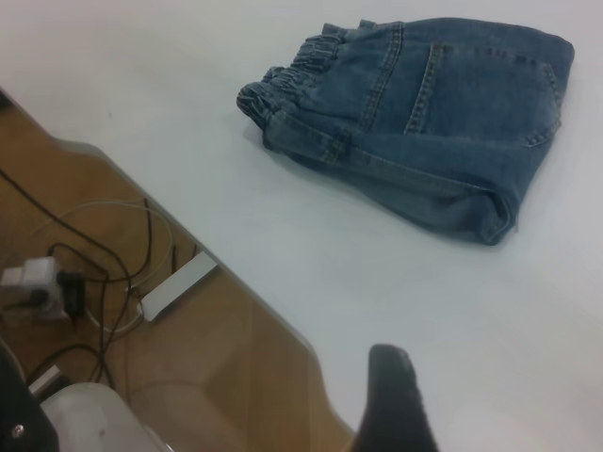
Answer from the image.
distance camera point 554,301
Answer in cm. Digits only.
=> 44.0
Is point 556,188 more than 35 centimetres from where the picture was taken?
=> yep
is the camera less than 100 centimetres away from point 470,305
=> yep
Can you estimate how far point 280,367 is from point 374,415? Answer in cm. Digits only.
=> 129.8
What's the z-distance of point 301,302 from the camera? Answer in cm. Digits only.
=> 46.0
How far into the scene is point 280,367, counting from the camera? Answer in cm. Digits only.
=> 135.8
